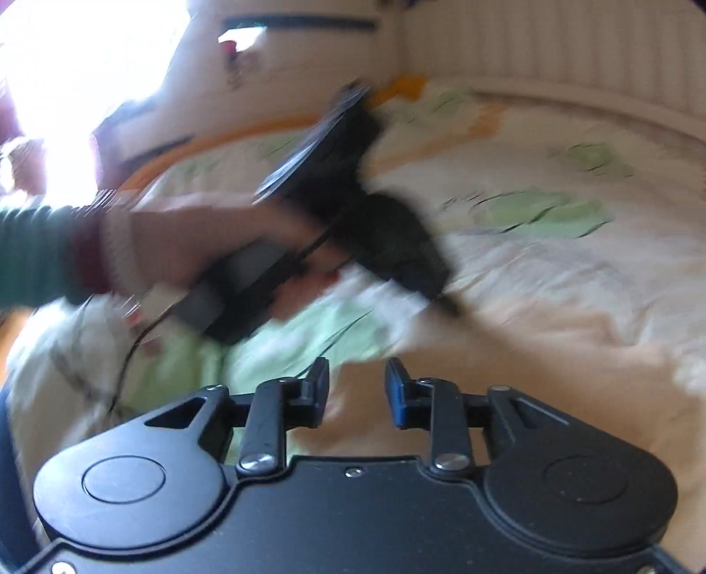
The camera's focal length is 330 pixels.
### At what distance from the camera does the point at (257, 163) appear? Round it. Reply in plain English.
It's roughly 73 centimeters from the lens.

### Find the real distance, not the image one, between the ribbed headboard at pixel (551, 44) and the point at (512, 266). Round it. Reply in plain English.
114 centimeters or so.

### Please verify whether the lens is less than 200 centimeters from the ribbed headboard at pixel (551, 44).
yes

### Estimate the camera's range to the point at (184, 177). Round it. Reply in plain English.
Somewhere near 63 centimeters.

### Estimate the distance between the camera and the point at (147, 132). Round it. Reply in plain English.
75 centimeters.

